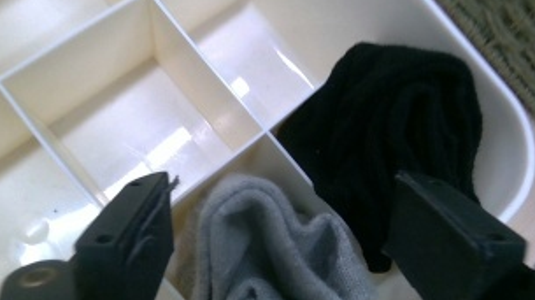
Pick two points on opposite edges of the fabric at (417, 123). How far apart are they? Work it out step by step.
Physical size: about 5.8 cm
Opposite edges: (319, 193), (473, 85)
Apparent size = sqrt((473 - 319)^2 + (193 - 85)^2) = 188 px
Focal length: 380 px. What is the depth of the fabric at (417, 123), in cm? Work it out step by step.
Distance = focal length * physical size / apparent size = 380 * 5.8 / 188 = 11.7 cm
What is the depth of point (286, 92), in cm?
18.4
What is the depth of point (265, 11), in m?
0.182
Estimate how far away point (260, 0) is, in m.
0.180
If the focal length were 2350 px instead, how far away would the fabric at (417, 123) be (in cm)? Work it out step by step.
Distance = focal length * physical size / apparent size = 2350 * 5.8 / 188 = 72.5 cm
